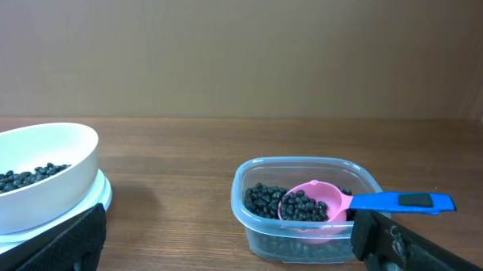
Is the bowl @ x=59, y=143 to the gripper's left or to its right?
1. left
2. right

1.

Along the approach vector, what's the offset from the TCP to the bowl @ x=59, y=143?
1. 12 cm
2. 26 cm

2.

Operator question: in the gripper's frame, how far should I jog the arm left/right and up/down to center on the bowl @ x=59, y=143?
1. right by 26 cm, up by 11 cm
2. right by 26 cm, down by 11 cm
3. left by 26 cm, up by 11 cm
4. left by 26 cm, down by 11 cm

4.

